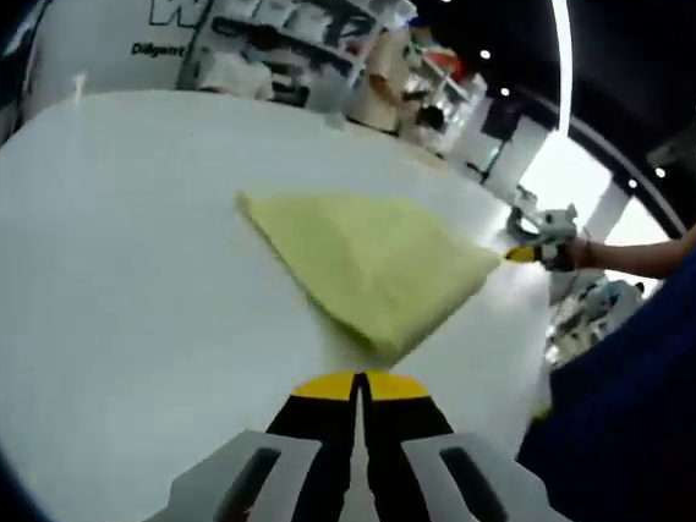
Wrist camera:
Operator: Range to the spot at 420,300?
Robot: 0.251 m
Operator: Depth estimate for the spot at 478,103, please.
Robot: 4.181 m
Operator: depth of the spot at 253,72 relative to the spot at 401,300, how much more
Robot: 1.039 m
Operator: Could you figure out which of the spot at 259,426 and the spot at 204,137 is farther away?
Robot: The spot at 204,137
Operator: depth of the spot at 233,175
Robot: 0.306 m
